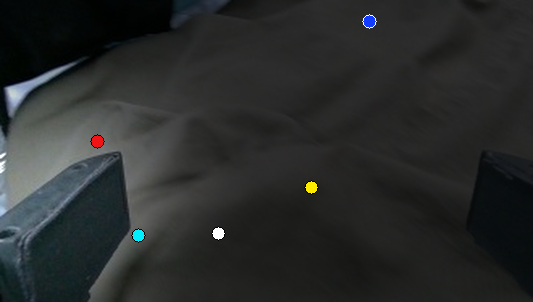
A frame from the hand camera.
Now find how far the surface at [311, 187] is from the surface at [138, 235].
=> 7.4 cm.
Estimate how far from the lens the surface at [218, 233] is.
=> 14.9 cm.
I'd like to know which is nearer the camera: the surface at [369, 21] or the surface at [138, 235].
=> The surface at [138, 235].
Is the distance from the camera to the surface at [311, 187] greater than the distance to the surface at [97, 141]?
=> No.
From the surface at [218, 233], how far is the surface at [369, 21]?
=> 23.4 cm.
